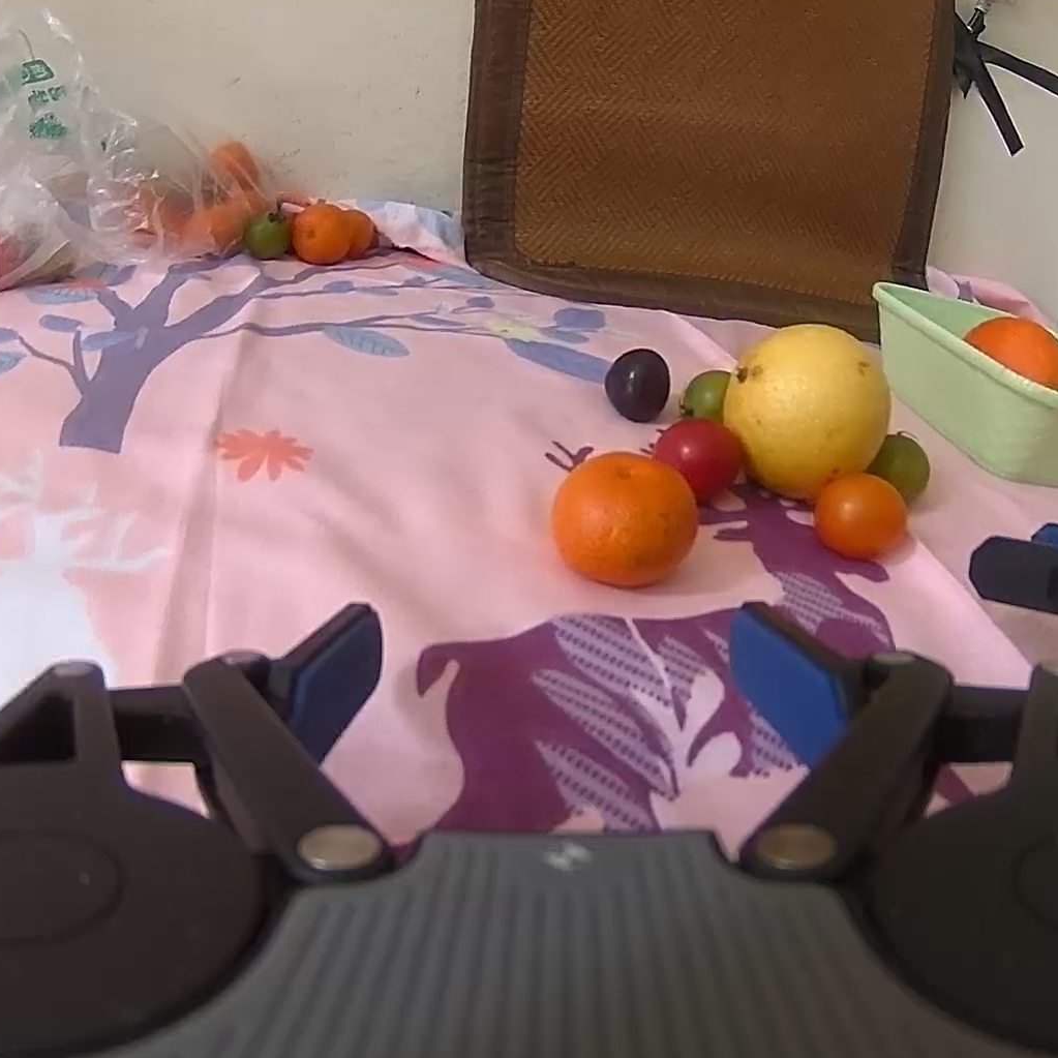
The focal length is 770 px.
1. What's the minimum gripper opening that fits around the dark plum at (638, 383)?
2.7 centimetres
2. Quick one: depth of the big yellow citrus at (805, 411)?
25.2 centimetres
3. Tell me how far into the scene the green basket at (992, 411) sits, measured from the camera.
33.3 centimetres
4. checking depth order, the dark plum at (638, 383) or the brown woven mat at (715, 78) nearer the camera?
The dark plum
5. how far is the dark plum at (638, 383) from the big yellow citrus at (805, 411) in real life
7.8 centimetres
